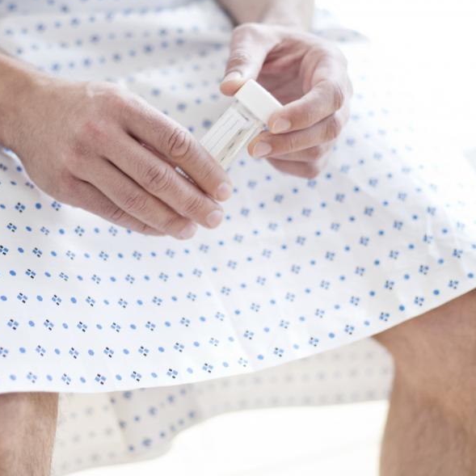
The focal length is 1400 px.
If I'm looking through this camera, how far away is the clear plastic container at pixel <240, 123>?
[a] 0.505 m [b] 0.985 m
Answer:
b
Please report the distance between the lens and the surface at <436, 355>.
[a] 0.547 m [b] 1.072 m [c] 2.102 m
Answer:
b
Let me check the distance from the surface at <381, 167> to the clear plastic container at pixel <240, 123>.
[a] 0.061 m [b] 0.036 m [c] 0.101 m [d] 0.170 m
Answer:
d
